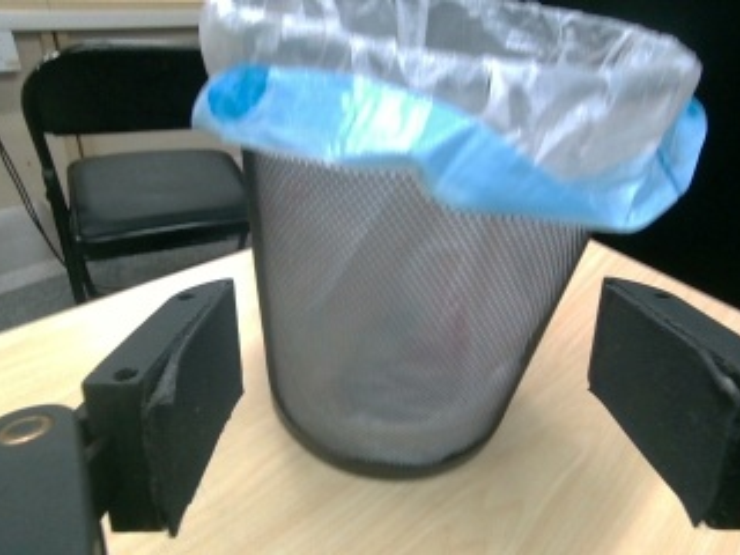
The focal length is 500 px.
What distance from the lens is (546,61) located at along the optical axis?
0.331 metres

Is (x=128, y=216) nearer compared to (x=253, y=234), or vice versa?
(x=253, y=234)

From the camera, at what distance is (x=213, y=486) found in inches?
12.50

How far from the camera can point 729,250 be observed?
113.8cm

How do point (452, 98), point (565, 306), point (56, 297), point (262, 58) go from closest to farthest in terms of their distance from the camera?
point (452, 98) → point (262, 58) → point (565, 306) → point (56, 297)

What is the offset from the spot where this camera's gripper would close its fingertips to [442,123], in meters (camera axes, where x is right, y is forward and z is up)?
(0.013, 0.038, 0.054)

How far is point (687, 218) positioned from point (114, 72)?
124.7 centimetres

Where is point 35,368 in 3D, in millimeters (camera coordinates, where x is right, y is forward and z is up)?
(-253, 377, -69)

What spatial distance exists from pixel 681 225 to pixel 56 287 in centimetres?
171.9

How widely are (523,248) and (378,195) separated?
7.4cm

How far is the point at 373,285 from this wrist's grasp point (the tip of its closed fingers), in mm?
129

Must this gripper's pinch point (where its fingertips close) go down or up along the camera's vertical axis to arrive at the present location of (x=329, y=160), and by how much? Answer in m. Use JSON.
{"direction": "up", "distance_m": 0.043}

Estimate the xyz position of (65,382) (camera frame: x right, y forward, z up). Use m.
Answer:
(-0.226, 0.370, -0.078)

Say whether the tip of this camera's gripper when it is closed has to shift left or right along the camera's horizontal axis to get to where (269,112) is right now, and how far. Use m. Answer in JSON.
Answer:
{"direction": "left", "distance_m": 0.043}

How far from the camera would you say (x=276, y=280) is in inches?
11.06

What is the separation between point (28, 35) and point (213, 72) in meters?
1.330

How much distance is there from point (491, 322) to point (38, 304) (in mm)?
1535

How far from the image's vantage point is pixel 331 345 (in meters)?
0.276

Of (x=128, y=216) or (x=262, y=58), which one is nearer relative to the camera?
(x=262, y=58)

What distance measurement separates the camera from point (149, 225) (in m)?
1.024

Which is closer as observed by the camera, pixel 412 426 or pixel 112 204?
pixel 412 426

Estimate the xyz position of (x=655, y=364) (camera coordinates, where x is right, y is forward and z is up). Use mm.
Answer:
(47, 83, -14)

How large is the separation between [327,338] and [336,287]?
3.8cm

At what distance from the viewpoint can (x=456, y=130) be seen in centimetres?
15.2

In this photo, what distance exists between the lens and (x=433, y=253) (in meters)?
0.227

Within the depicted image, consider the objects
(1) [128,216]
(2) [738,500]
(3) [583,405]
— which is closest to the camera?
(2) [738,500]

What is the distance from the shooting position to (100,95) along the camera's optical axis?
84.5cm
